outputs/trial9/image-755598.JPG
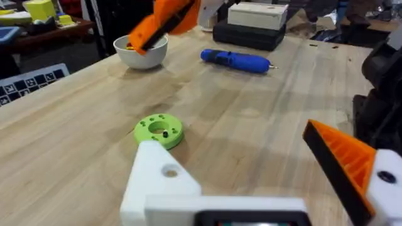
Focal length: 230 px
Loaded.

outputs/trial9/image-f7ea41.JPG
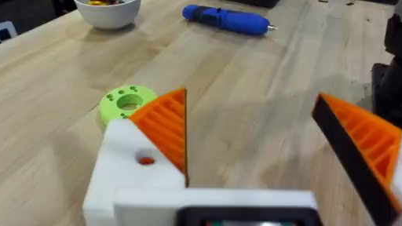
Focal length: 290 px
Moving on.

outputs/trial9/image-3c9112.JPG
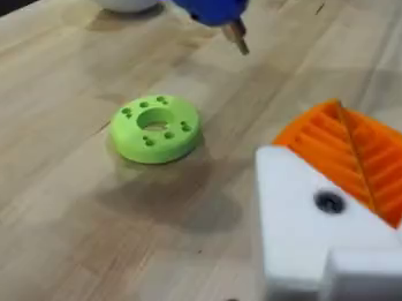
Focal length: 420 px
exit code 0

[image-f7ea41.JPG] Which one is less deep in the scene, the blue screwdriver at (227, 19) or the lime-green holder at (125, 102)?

the lime-green holder

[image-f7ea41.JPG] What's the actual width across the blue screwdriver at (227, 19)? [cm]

4.5 centimetres

